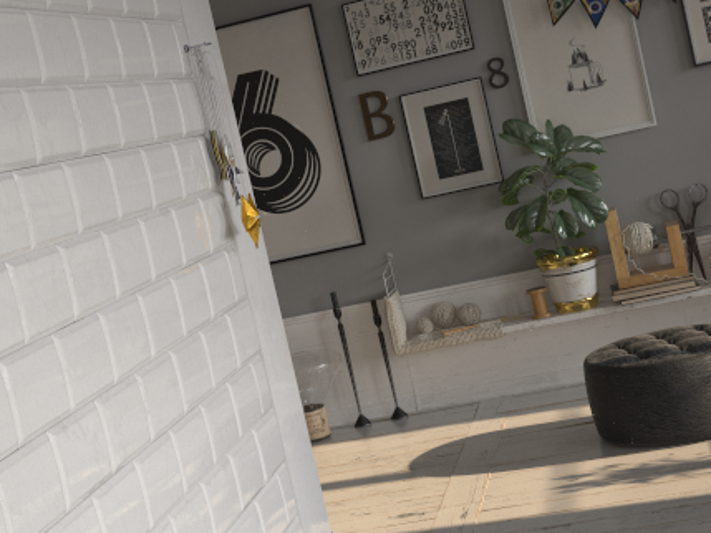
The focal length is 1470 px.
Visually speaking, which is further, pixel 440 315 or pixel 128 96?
pixel 440 315

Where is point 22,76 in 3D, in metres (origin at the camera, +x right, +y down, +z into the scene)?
(-0.49, -0.28, 2.15)

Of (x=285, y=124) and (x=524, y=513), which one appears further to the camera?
(x=285, y=124)

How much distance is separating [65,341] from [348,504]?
3973mm

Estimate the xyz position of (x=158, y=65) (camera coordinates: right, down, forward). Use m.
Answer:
(-0.38, -0.39, 2.81)

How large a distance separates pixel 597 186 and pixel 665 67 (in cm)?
73

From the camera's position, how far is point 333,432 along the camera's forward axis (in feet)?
24.3

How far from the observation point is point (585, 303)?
6.98m

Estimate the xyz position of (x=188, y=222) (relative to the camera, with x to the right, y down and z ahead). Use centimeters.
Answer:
(-32, -8, 279)

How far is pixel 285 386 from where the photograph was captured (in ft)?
10.7

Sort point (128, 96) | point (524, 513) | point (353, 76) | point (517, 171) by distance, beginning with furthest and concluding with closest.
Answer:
1. point (353, 76)
2. point (517, 171)
3. point (524, 513)
4. point (128, 96)

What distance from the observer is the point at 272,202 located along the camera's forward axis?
744cm

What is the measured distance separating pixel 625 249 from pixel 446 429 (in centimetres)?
119

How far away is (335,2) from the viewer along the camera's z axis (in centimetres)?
727

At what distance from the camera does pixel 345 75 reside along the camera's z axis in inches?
288

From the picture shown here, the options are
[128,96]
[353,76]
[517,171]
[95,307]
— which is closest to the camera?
[95,307]

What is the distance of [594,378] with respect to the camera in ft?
19.5

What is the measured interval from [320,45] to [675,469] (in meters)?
2.92

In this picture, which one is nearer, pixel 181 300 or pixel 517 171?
pixel 181 300

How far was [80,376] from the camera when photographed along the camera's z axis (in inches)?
84.1

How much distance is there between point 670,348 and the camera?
5.92m

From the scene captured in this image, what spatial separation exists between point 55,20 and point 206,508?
883 mm

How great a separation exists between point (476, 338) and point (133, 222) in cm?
469
